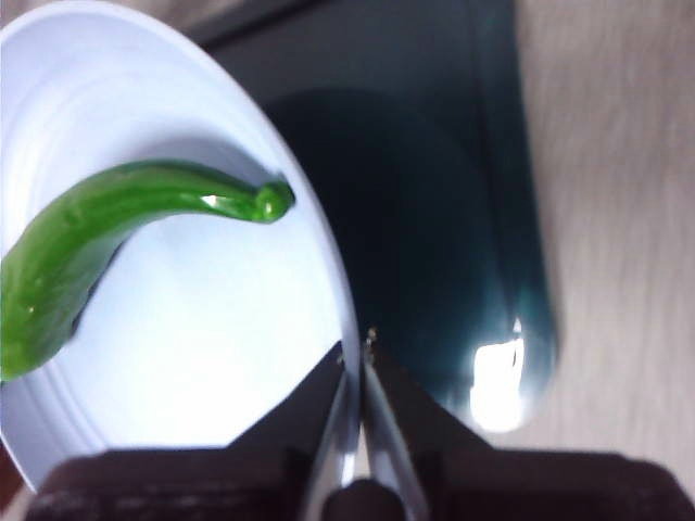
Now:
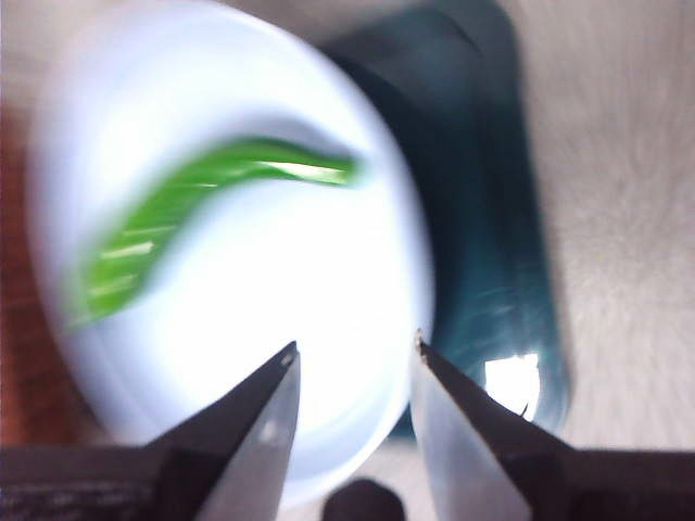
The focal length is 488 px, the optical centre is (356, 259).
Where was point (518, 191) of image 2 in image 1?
[507, 132]
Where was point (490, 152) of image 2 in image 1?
[478, 91]
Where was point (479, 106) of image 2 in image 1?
[467, 41]
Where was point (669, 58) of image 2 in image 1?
out of view
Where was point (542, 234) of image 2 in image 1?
[532, 178]
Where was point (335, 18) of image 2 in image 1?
out of view
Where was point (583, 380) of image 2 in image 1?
[573, 334]
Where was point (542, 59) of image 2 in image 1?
out of view
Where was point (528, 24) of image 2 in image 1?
out of view
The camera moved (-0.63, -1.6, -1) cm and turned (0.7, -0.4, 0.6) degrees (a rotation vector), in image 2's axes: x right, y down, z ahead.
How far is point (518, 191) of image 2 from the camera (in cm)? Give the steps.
In image 1: (507, 132)
Lens distortion: small
With the camera's turn undone = (507, 132) rotated by (-0.7, 0.4, -0.6) degrees = (509, 136)
Parallax in y = 136 - 191 = -55 px
Pixels from centre = 136 - 259 = -123 px
Depth = (focal length × move down - pixels from centre × move ahead) / parallax = (488 × (-1.6) - (-123) × (-1)) / (-55) = (-780.8 - 123) / (-55) = -903.8 / (-55) = 16.4 cm
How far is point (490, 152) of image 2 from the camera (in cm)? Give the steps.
In image 1: (478, 91)
Lens distortion: small
With the camera's turn undone = (478, 91) rotated by (-0.7, 0.4, -0.6) degrees = (479, 96)
Parallax in y = 96 - 152 = -56 px
Pixels from centre = 96 - 259 = -163 px
Depth = (focal length × move down - pixels from centre × move ahead) / parallax = (488 × (-1.6) - (-163) × (-1)) / (-56) = (-780.8 - 163) / (-56) = -943.8 / (-56) = 16.9 cm
